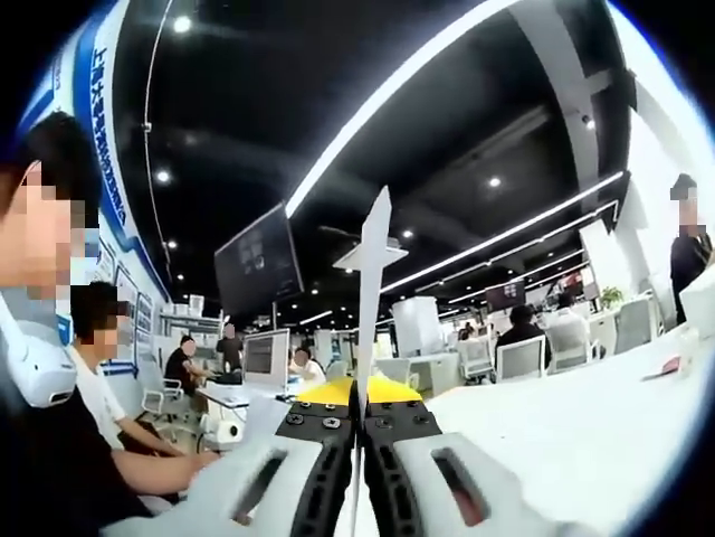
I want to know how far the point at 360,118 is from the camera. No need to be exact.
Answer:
Depth: 1.5 m.
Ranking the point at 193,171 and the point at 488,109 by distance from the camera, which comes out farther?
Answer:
The farther one is the point at 193,171.
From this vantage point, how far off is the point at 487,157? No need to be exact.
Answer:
2.3 m from the camera.
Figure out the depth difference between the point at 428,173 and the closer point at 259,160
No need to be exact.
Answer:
0.5 m behind.
